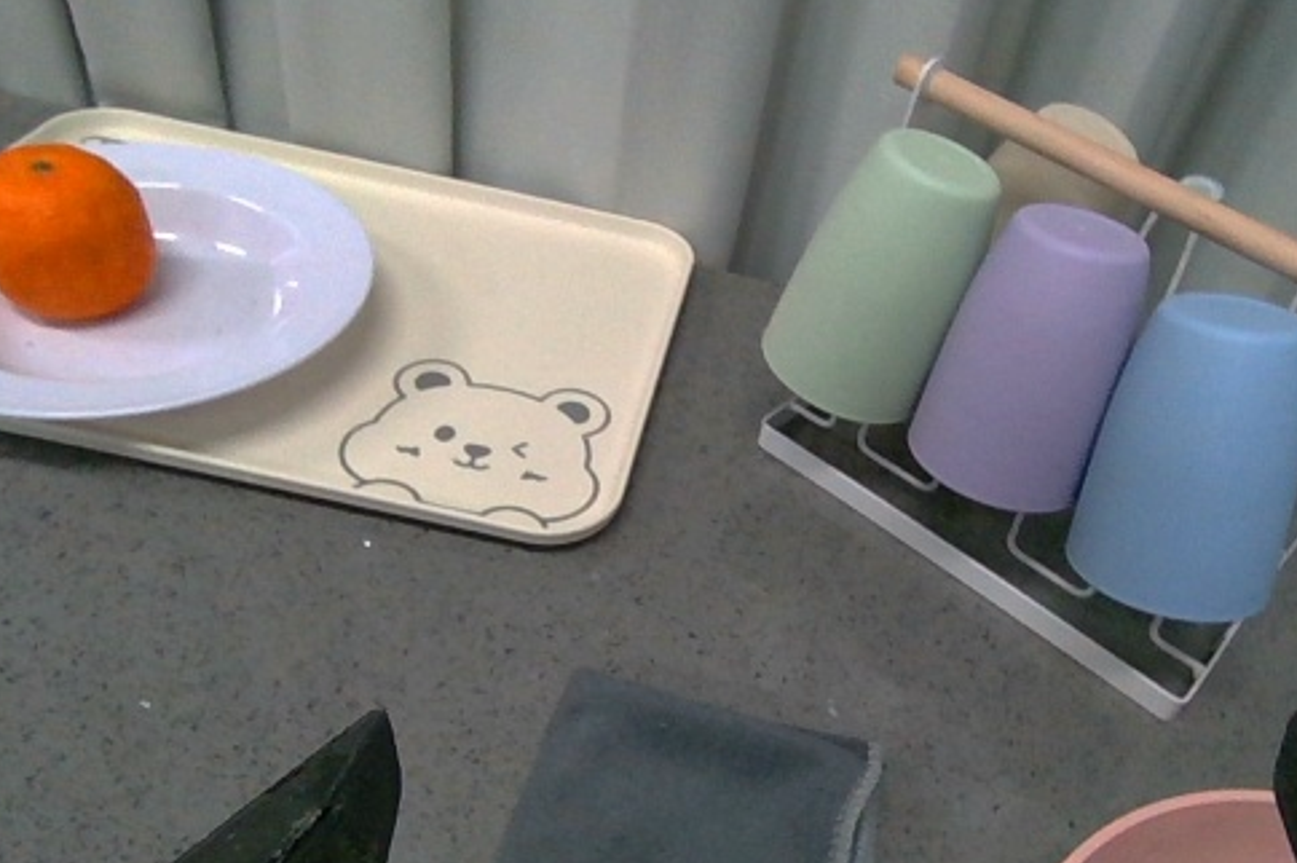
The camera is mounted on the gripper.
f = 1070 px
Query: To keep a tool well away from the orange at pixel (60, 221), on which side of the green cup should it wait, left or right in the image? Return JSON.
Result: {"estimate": "right"}
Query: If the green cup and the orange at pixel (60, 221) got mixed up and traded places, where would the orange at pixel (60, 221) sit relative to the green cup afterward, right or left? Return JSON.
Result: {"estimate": "right"}
